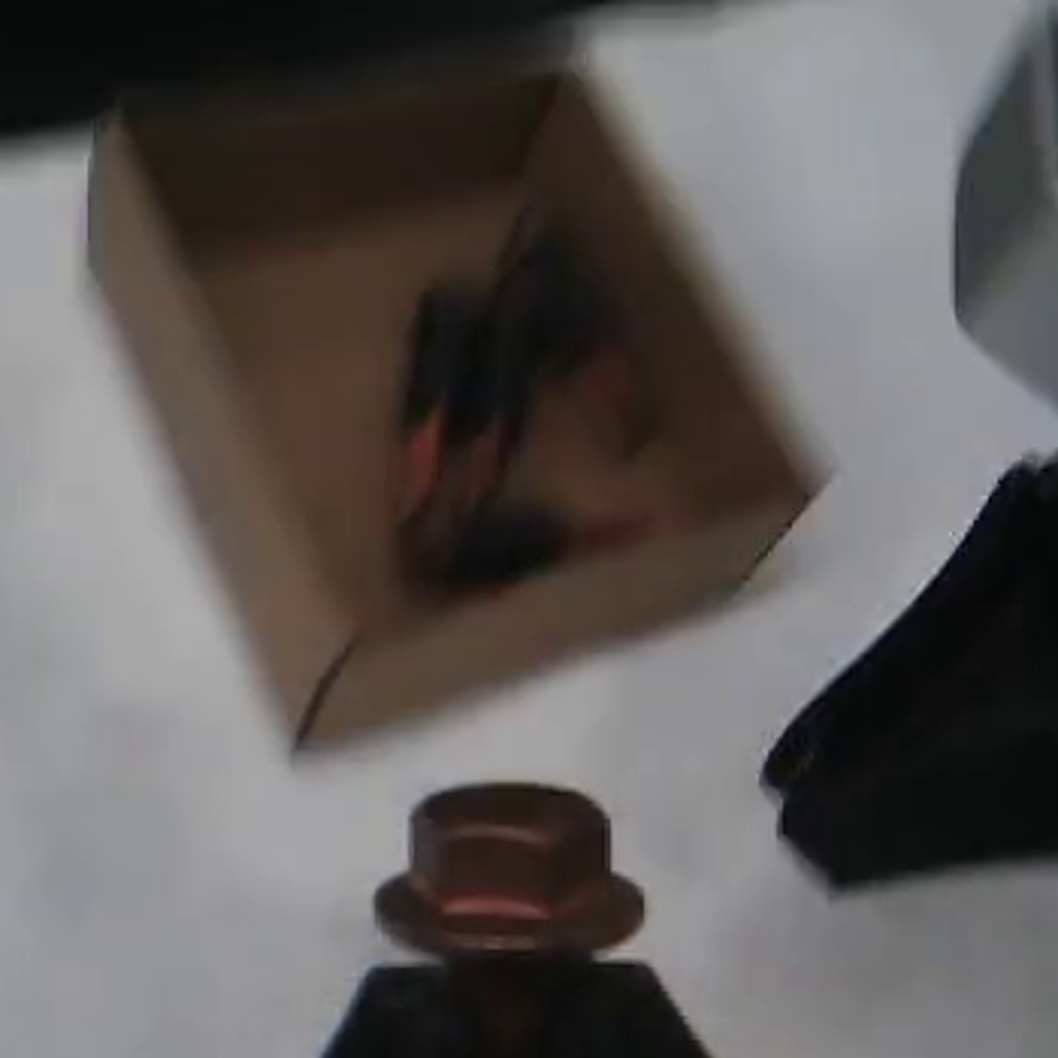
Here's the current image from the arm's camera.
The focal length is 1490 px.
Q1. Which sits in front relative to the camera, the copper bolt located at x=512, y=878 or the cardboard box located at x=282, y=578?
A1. the copper bolt

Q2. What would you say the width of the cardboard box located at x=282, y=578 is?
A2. 0.16m

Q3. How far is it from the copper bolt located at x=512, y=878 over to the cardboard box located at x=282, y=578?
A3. 0.28m

